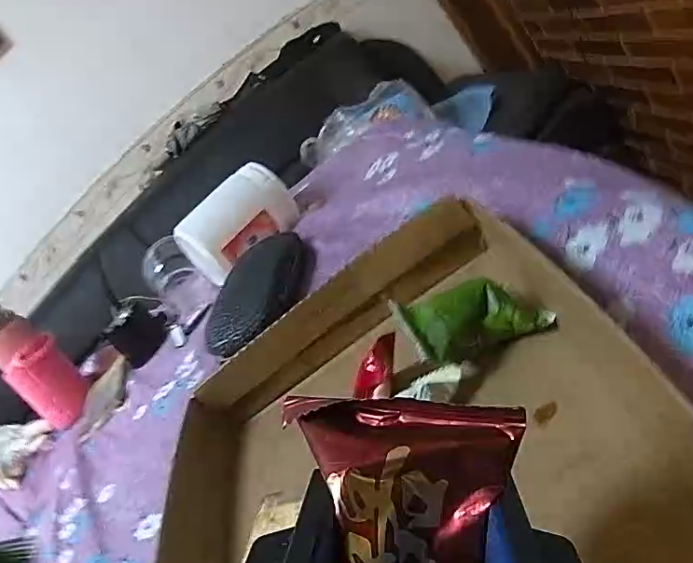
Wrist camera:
Relative to the camera, the green packet located at (x=471, y=314) sits at a depth of 24 centimeters.
Between the spot at (x=251, y=151) and the dark red foil packet located at (x=406, y=514), the nearer to the camera turns out to be the dark red foil packet located at (x=406, y=514).
The depth of the spot at (x=337, y=22) is 163 centimeters.
From the viewpoint of this photo, the spot at (x=436, y=533) is 10 centimeters away.
Comparing the spot at (x=193, y=147) and the spot at (x=687, y=545), the smaller distance from the camera belongs to the spot at (x=687, y=545).
